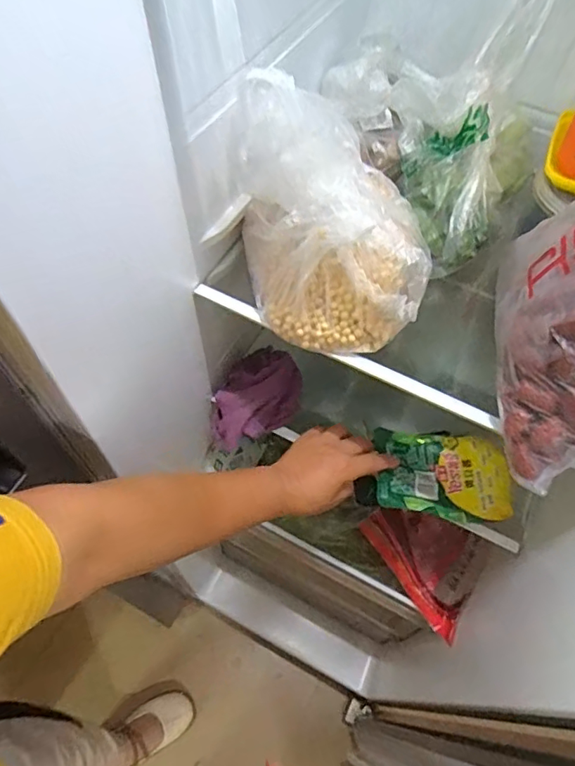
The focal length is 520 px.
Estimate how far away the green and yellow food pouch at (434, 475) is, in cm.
60.4
